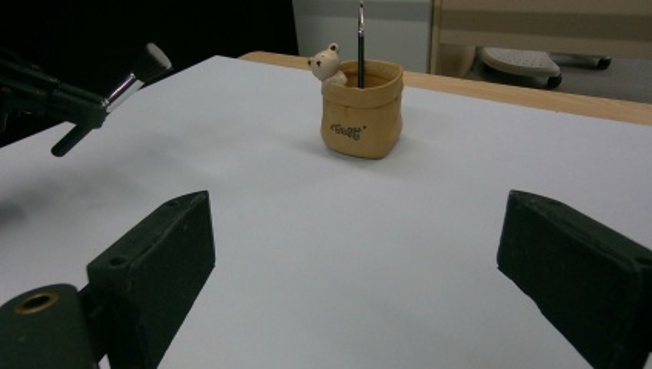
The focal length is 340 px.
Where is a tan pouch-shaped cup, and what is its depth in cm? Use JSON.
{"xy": [360, 116], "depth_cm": 30.6}
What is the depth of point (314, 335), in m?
0.20
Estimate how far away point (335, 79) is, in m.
0.30
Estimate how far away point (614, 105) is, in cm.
39.8
